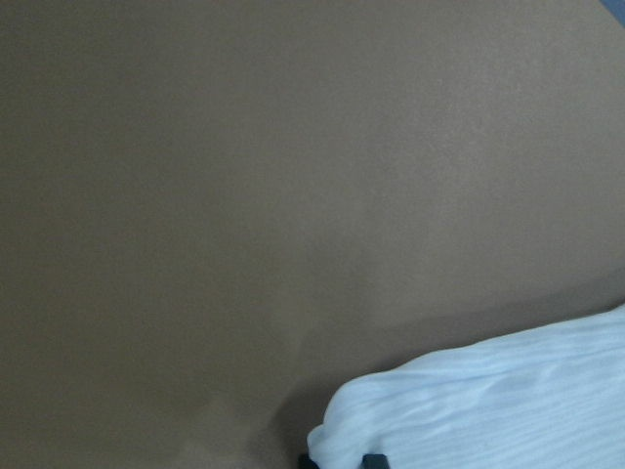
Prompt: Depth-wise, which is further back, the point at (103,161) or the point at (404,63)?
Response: Looks like the point at (404,63).

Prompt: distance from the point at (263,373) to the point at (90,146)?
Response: Just about 3.6 in.

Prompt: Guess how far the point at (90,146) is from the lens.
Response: Maybe 5.5 in.

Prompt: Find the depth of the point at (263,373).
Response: It's roughly 6.1 in from the lens.

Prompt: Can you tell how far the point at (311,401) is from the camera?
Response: Around 6.3 in.

